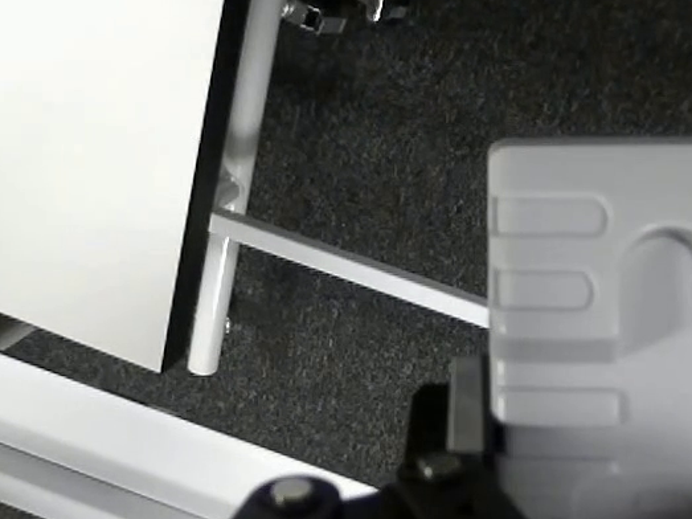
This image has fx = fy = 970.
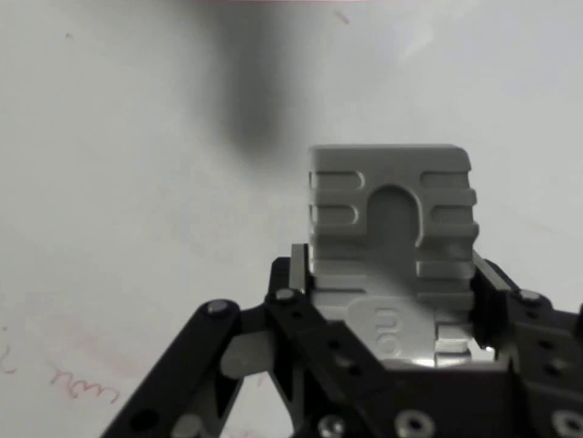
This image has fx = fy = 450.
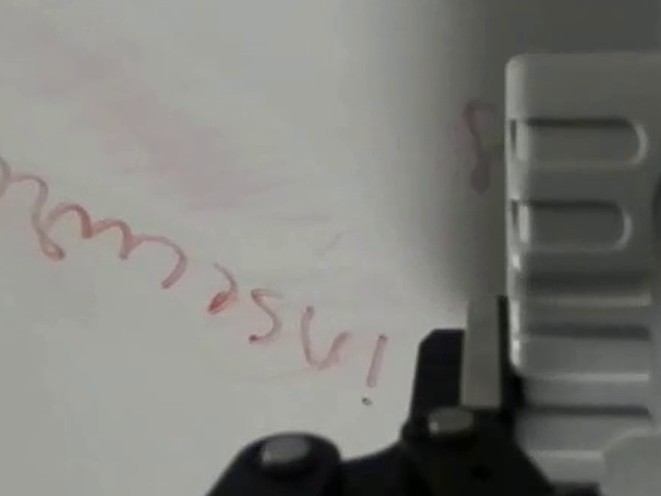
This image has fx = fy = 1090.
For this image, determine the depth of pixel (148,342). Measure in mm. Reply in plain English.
I'd say 308 mm.
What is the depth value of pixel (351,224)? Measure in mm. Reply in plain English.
279 mm or so.
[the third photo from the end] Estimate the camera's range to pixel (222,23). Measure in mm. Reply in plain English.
Looks like 442 mm.
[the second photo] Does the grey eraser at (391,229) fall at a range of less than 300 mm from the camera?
yes
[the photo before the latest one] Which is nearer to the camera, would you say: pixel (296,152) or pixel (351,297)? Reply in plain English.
Pixel (351,297) sits closer.
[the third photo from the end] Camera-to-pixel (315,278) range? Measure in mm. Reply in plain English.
I'd say 1452 mm.
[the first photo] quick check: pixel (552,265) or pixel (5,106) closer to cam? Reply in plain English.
Pixel (552,265), I think.
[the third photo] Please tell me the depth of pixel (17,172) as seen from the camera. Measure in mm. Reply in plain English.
I'd estimate 298 mm.
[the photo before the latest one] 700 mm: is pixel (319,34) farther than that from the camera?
no
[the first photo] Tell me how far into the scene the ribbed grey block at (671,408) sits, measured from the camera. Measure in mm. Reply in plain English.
About 140 mm.
